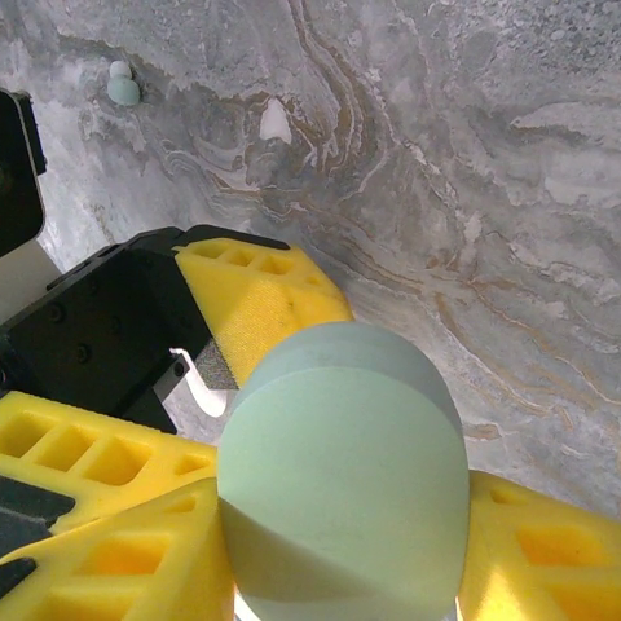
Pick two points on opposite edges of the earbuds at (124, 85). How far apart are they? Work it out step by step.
Physical size ≈ 2.6 cm
Edges: (124, 61), (124, 104)
Apparent size = 104 - 61 = 43 px
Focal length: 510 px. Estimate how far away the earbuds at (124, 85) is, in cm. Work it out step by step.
Distance from the camera = focal length · physical size / apparent size = 510 · 2.6 / 43 = 30.8 cm
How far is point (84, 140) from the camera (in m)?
0.365
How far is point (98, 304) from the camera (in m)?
0.164
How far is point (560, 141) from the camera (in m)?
0.138
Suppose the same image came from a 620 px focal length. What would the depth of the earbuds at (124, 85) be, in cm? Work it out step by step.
Distance from the camera = focal length · physical size / apparent size = 620 · 2.6 / 43 = 37.5 cm
